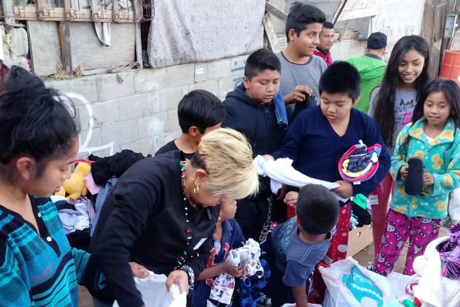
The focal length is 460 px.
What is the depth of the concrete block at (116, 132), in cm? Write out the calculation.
Edges: (101, 133), (137, 133)
Real span ≈ 36.1 cm
Span in the image = 137 - 101 = 36 px
Depth = focal length × real span / span in the image = 460 × 36.1 / 36 = 461.3 cm
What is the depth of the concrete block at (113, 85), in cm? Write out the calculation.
Edges: (95, 88), (134, 85)
Real span ≈ 37.9 cm
Span in the image = √((134 - 95)² + (88 - 85)²) = 39 px
Depth = focal length × real span / span in the image = 460 × 37.9 / 39 = 447.0 cm
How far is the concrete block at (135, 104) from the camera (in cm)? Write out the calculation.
Edges: (113, 106), (152, 104)
Real span ≈ 39.2 cm
Span in the image = √((152 - 113)² + (106 - 104)²) = 39 px
Depth = focal length × real span / span in the image = 460 × 39.2 / 39 = 462.4 cm
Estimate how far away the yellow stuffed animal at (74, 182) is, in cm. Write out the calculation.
Edges: (89, 163), (64, 196)
Real span ≈ 31.7 cm
Span in the image = √((89 - 64)² + (196 - 163)²) = 41 px
Depth = focal length × real span / span in the image = 460 × 31.7 / 41 = 355.7 cm
